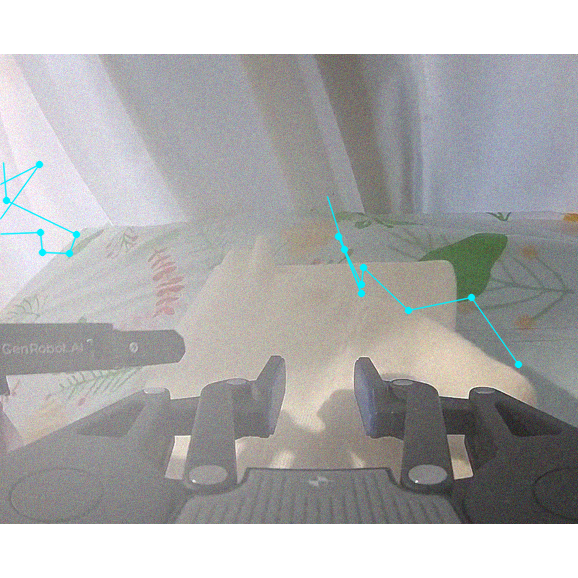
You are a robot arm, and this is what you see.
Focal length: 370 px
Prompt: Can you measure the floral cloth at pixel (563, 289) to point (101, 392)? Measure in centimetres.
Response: 37.5 centimetres

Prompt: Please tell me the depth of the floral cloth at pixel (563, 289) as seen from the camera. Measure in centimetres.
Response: 19.8 centimetres

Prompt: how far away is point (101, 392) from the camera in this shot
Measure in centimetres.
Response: 29.6 centimetres

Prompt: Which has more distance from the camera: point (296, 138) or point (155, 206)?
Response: point (155, 206)

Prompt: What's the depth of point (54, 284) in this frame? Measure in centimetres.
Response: 52.2 centimetres

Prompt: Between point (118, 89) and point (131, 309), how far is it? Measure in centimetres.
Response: 26.7 centimetres

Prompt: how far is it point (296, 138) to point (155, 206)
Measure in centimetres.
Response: 28.1 centimetres

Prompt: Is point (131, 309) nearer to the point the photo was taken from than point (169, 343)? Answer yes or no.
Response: no

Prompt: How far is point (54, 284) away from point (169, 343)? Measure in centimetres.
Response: 48.5 centimetres

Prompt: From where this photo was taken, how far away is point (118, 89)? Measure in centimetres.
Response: 37.5 centimetres

